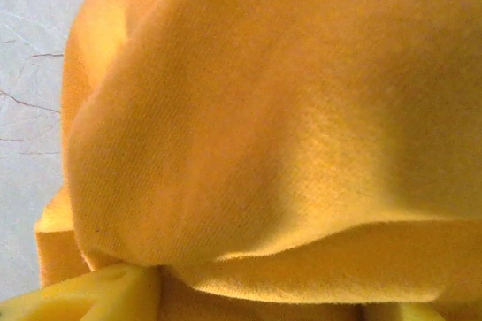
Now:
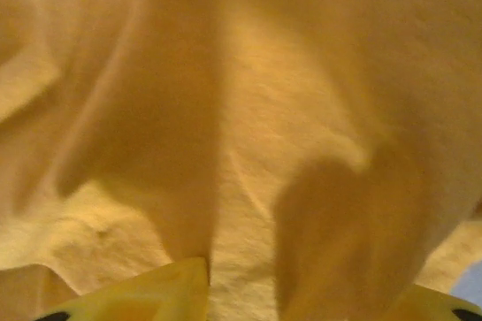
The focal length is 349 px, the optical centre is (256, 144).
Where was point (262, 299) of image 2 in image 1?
out of view
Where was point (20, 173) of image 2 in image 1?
out of view
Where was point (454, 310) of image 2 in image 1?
on the gripper
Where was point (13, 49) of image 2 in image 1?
out of view
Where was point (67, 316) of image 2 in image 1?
on the gripper
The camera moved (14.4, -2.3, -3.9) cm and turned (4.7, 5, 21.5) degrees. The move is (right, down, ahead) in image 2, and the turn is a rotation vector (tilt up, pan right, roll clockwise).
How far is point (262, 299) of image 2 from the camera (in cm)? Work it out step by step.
Same point in image 1: out of view, so can't triangulate
Depth ≈ 8.9 cm
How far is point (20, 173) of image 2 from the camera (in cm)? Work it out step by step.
Same point in image 1: out of view, so can't triangulate
Depth ≈ 8.7 cm
